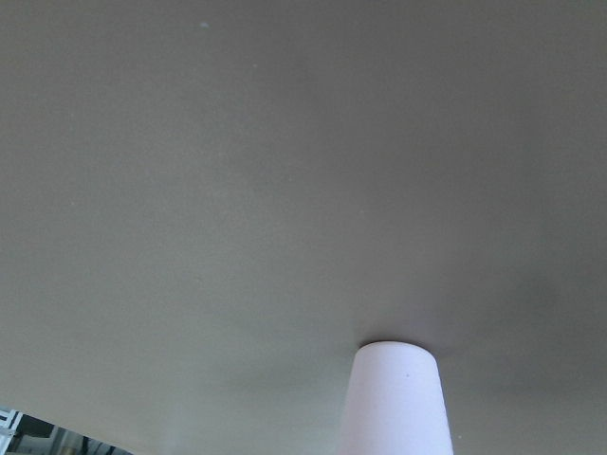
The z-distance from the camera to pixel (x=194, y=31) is 14 cm.
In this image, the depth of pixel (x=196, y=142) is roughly 18 cm.
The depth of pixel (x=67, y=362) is 45 cm.
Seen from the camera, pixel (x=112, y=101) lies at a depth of 17 cm.
